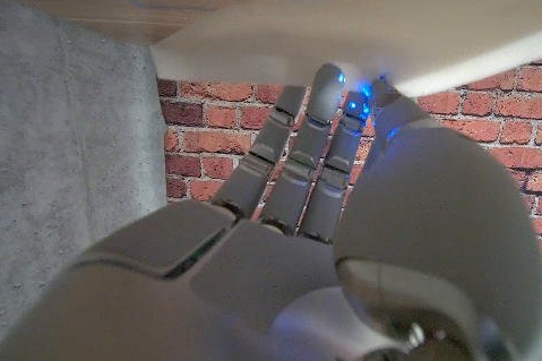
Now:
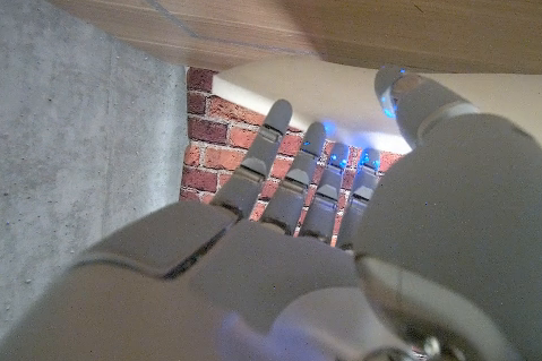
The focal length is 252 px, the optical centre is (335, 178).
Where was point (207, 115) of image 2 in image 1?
[180, 97]
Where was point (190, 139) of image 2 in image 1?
[167, 124]
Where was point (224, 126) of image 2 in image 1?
[199, 106]
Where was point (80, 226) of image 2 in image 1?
[64, 226]
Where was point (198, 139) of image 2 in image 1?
[174, 123]
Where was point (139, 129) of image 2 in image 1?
[110, 119]
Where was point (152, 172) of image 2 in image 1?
[133, 163]
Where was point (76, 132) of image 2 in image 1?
[37, 129]
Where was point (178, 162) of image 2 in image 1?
[159, 149]
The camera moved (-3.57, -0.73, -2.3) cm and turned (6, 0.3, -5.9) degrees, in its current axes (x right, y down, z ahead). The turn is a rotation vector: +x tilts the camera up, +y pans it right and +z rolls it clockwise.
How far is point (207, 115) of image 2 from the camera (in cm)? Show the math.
Match in image 1: (180, 97)
Lens distortion: small, but non-square pixels can throw off triangulation
Depth ≈ 73.4 cm
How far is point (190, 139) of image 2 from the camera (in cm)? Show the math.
Match in image 1: (167, 124)
Lens distortion: small
Without the rotation = (167, 124) rotated by (-6, -0.3, 5.9) degrees = (173, 134)
Disparity in x = 173 - 190 = -17 px
Pixels from centre = 173 - 335 = -162 px
Depth = (focal length × move right - pixels from centre × move ahead) / disparity = (252 × (-3.57) - (-162) × (-2.3)) / (-17) = (-899.64 - 372.6) / (-17) = -1272.24 / (-17) = 74.8 cm
